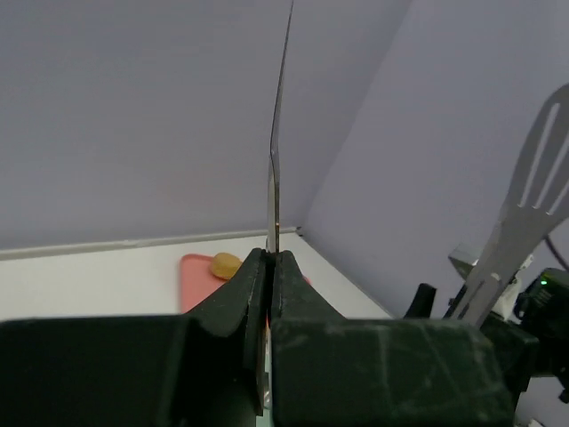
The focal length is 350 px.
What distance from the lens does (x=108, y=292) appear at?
0.57 metres

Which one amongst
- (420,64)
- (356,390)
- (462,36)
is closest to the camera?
(356,390)

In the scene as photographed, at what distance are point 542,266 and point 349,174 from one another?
0.51 m

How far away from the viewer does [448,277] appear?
2.712ft

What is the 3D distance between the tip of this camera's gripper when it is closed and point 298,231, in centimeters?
96.5

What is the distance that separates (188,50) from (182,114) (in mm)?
112

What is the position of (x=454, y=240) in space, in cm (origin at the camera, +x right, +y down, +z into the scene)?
(39.5, 5.2, 81.4)

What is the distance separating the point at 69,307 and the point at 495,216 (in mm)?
830

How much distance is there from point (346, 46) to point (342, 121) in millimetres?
201

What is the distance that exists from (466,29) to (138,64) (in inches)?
27.91

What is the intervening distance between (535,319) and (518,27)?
0.65 metres

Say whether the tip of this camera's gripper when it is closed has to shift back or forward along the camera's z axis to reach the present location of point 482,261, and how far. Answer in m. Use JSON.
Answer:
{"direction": "forward", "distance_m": 0.201}

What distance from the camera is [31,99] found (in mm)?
483

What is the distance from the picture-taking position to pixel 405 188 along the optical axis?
0.89 m

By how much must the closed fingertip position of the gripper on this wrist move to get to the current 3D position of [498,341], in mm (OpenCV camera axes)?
(194, 93, 157)

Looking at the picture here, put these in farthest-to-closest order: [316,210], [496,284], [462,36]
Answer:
1. [316,210]
2. [462,36]
3. [496,284]

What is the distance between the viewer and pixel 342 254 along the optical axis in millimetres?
1023

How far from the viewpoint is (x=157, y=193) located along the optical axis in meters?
0.71

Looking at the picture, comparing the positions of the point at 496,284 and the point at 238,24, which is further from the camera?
the point at 238,24

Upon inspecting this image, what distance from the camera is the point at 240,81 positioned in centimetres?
68.1

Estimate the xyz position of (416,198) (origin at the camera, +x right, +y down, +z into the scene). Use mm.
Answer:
(326, -50, 873)

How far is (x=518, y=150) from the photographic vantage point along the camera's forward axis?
72.3 centimetres

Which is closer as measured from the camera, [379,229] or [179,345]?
[179,345]

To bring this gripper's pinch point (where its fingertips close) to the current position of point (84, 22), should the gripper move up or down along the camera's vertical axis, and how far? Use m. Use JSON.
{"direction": "up", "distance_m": 0.285}

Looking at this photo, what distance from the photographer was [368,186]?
962 millimetres

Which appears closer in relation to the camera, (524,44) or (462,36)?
(524,44)

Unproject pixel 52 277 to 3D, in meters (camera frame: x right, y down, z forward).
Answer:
(-0.375, 0.095, 0.552)
